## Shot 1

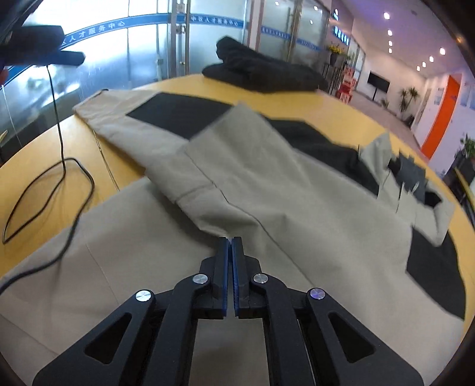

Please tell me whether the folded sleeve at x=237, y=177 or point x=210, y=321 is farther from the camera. It would be the folded sleeve at x=237, y=177.
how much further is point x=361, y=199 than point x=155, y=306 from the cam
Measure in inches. Looks like 4.4 inches.
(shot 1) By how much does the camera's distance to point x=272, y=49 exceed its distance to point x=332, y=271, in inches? Around 75.6 inches, I think.
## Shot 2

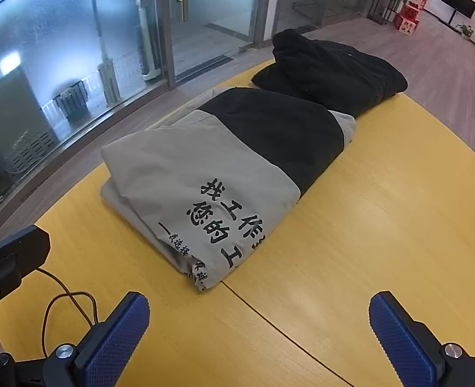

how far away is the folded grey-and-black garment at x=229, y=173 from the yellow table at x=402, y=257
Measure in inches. Approximately 14.0 inches.
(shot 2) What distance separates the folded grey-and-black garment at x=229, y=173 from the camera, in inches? I'd estimate 17.2 inches.
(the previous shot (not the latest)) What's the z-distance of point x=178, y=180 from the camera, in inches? Roughly 5.8 inches.
